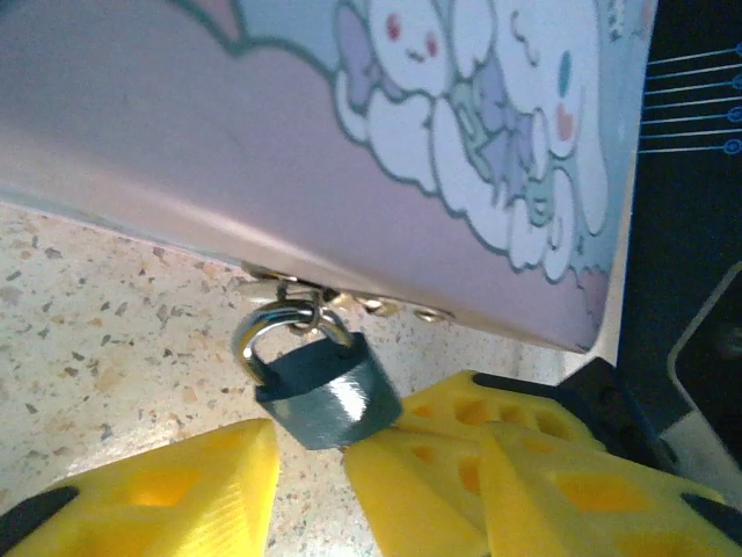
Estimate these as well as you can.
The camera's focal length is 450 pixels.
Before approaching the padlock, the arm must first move 0.9 cm left and 1.6 cm up.
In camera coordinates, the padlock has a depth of 8.5 cm.
